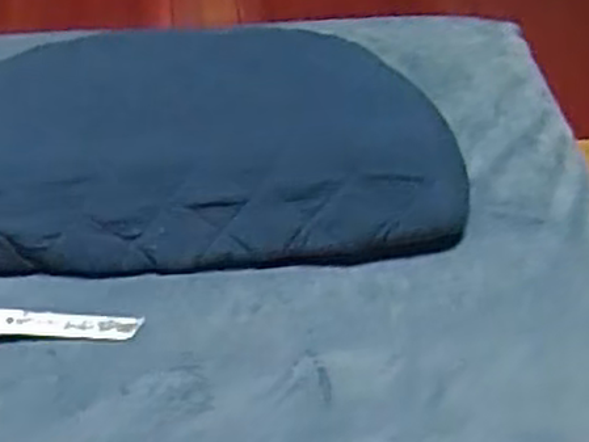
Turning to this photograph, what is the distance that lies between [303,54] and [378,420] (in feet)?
0.988

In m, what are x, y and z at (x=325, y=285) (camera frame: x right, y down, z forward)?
(0.022, 0.045, 0.666)

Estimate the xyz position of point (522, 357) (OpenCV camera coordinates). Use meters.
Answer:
(0.152, 0.091, 0.641)

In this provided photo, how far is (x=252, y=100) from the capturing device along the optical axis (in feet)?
2.324

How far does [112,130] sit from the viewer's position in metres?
0.685

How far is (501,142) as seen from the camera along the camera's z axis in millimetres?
785

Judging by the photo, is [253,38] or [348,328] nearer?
[348,328]

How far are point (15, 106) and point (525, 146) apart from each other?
414 mm

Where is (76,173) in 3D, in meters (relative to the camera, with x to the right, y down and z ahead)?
(-0.158, -0.034, 0.664)

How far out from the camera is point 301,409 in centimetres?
60.5

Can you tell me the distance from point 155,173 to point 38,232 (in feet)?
0.306

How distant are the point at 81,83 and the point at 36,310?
0.634 feet

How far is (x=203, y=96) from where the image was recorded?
2.323ft

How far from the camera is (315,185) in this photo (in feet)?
2.239

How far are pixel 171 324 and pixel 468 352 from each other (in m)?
0.202

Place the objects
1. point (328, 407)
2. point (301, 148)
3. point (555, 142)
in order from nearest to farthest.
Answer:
point (328, 407), point (301, 148), point (555, 142)

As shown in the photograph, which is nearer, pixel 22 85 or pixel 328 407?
pixel 328 407

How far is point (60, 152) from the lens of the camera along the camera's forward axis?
26.39 inches

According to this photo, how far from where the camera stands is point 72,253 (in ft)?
2.148

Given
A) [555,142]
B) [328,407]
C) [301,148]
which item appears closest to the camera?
[328,407]

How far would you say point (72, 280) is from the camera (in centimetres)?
65.3

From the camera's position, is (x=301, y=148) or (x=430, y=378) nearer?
(x=430, y=378)

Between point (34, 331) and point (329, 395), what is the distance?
0.202 m
